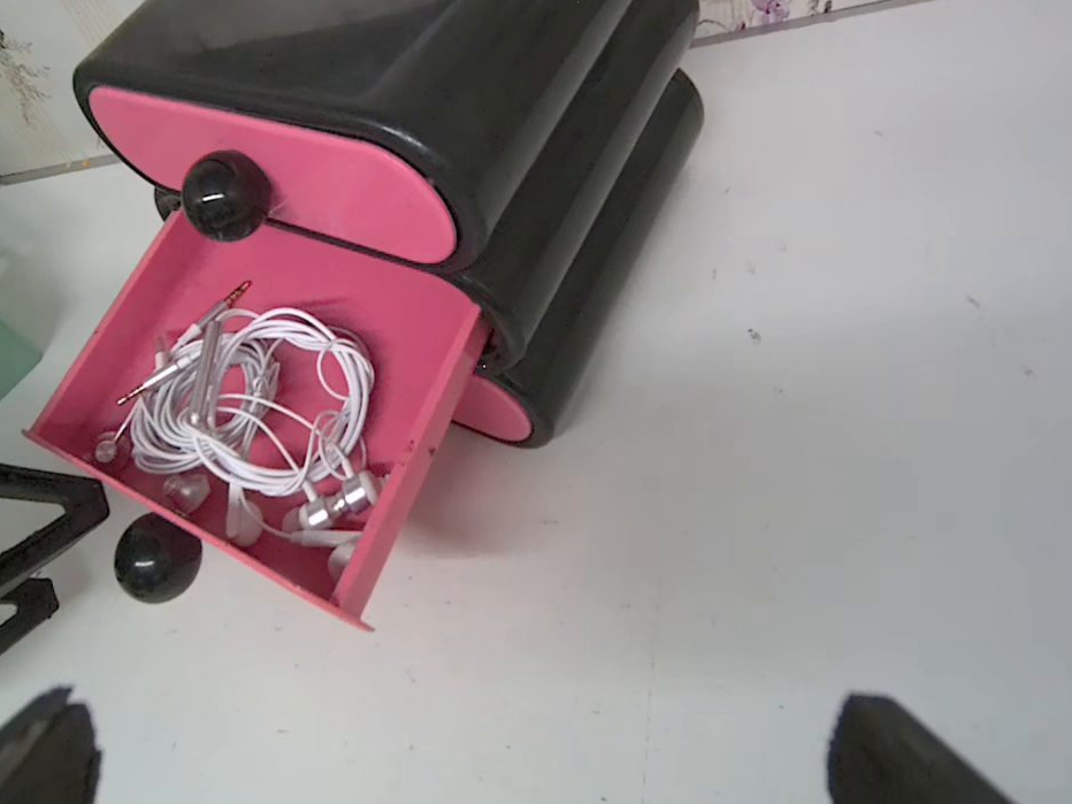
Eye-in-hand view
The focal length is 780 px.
(1) How wide is the round black knob near (228, 192), for grasping purposes in centimetres? Format: JSON
Solution: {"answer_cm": 3.0}
(2) Tell me the distance between the camera and the round black knob near (228, 192). [centimetres] Format: JSON
Solution: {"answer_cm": 27.0}
